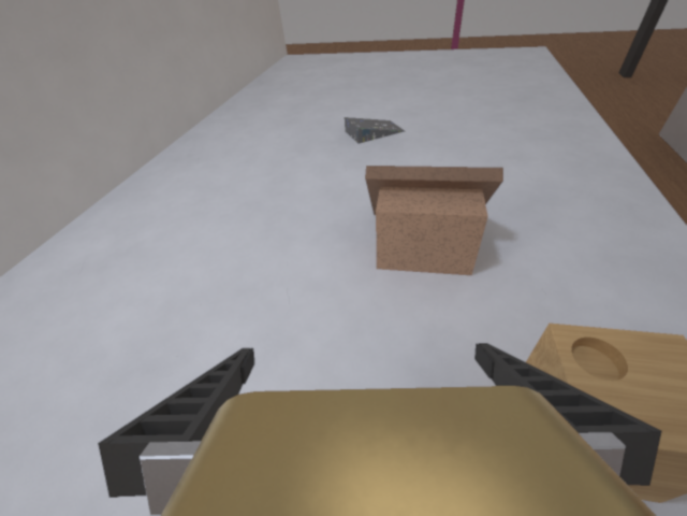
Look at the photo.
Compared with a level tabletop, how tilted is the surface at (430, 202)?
~0°

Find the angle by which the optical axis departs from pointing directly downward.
~46°

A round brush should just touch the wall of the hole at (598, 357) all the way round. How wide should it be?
~24 millimetres

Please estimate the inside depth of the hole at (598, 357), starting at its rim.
~9 millimetres

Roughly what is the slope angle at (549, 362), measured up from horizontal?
~90°

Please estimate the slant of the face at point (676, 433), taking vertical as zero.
~90°

